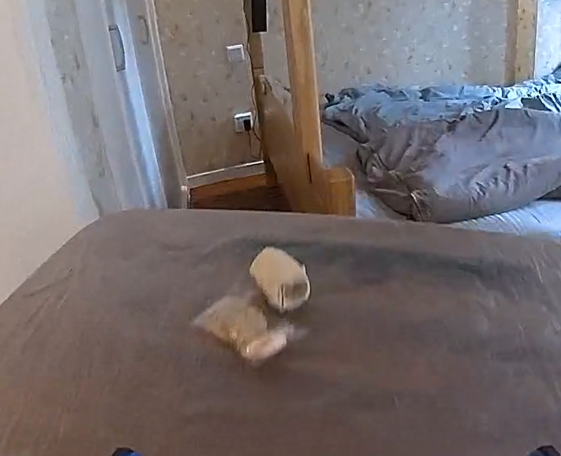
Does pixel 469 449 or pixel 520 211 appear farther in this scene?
pixel 520 211

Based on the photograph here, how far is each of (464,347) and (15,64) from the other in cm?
61.5

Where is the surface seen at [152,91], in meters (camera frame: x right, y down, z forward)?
(-0.552, -0.599, 1.998)

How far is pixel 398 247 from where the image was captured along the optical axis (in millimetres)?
411

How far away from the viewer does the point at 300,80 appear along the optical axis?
120.3 cm

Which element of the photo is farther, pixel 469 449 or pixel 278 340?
pixel 278 340

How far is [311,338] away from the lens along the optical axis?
0.326 m

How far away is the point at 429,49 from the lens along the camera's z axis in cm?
263.7

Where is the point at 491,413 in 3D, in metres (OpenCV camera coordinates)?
(0.122, 0.104, 0.246)

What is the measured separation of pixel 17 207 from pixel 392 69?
2447 millimetres

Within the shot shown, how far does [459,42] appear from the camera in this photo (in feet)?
8.607

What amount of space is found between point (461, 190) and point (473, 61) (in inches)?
71.42

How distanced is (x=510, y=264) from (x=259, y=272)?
20.6cm

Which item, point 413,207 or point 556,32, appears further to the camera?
point 556,32

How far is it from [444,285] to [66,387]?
29.6 centimetres

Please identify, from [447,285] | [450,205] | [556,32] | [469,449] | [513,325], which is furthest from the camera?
[556,32]

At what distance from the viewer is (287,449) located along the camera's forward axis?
24.9 centimetres

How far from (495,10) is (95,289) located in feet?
9.491

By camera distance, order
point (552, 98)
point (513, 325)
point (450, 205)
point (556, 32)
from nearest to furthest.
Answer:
point (513, 325), point (450, 205), point (552, 98), point (556, 32)

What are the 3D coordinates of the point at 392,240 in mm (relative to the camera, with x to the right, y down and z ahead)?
(99, 10, 424)

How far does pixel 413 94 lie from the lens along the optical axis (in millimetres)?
2298

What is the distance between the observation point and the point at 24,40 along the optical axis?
0.540 metres

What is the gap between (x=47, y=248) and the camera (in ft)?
2.198
